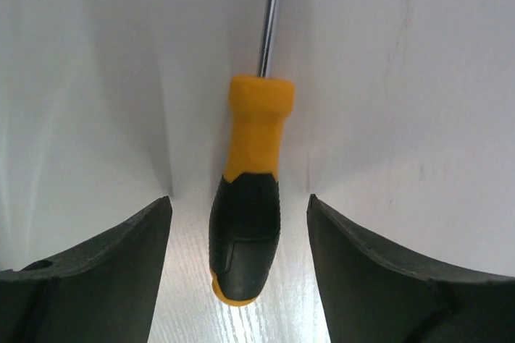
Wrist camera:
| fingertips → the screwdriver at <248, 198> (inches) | 1 |
